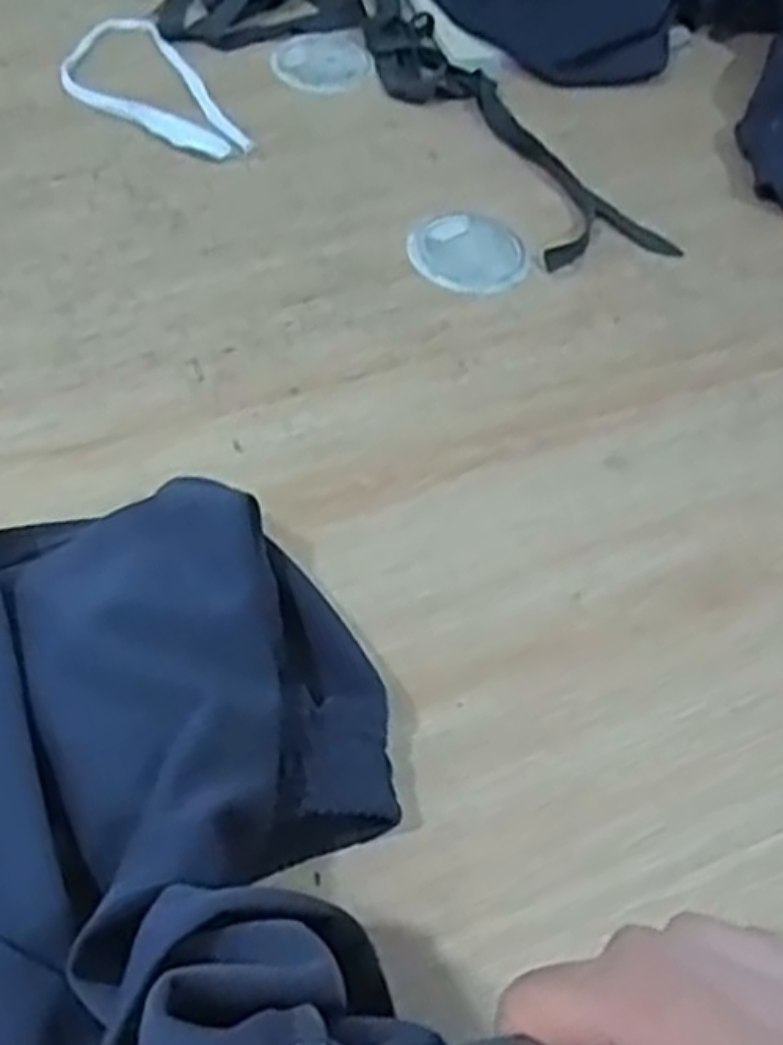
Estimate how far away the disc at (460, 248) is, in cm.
59.3
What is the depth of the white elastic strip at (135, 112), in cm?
66.7
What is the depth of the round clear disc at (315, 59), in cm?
69.6
